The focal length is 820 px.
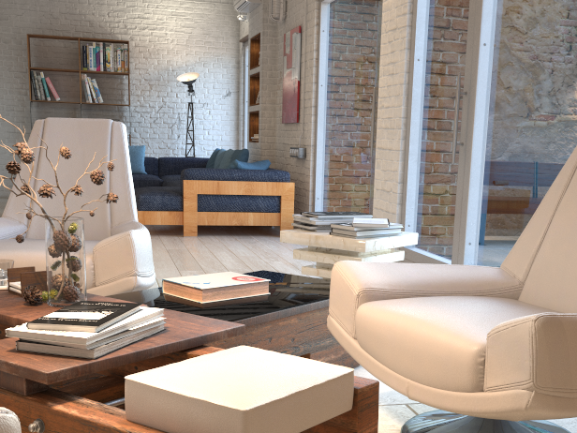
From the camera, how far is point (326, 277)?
12.9ft

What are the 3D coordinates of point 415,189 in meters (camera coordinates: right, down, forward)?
(0.88, -0.18, 5.71)

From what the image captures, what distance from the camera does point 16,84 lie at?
11914mm

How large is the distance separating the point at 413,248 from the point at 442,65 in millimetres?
1229

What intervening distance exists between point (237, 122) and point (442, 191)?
7668 millimetres

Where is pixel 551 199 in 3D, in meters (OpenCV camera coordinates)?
(0.93, -0.06, 2.87)

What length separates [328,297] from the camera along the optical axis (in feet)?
10.3

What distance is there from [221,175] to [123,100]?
15.8 feet

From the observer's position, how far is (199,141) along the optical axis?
12.5 meters

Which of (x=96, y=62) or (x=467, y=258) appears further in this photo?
(x=96, y=62)

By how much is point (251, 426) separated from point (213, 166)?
31.4 feet

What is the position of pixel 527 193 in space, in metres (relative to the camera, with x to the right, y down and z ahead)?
(1.22, -0.12, 4.17)

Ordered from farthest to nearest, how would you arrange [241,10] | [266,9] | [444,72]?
1. [241,10]
2. [266,9]
3. [444,72]

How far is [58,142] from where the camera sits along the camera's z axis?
426 centimetres

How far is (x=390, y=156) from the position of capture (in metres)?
5.95

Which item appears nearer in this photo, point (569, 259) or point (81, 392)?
point (81, 392)

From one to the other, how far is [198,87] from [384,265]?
998 centimetres

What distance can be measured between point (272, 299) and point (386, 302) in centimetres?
58

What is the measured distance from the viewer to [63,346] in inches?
79.8

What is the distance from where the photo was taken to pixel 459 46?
5.06 m

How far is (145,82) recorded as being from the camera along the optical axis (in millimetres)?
12284

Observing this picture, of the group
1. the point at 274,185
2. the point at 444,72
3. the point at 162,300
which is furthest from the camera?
the point at 274,185

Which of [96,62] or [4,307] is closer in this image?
[4,307]
